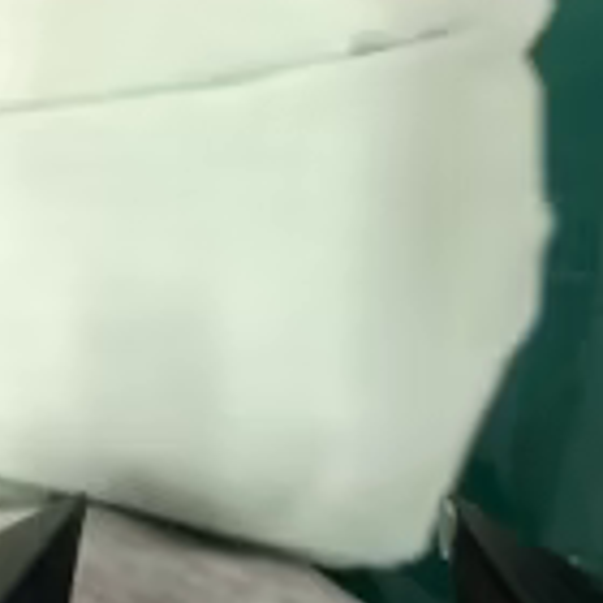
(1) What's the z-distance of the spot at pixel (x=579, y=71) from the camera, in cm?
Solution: Approximately 23.4 cm.
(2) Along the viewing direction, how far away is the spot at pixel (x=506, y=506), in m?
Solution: Approximately 0.225 m.
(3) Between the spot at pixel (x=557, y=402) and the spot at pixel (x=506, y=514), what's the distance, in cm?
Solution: Approximately 2.7 cm.
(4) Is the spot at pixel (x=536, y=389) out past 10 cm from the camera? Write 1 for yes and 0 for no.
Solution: 1
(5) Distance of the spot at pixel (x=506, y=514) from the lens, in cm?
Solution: Approximately 22.4 cm.
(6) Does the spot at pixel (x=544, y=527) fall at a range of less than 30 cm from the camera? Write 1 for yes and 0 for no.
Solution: 1
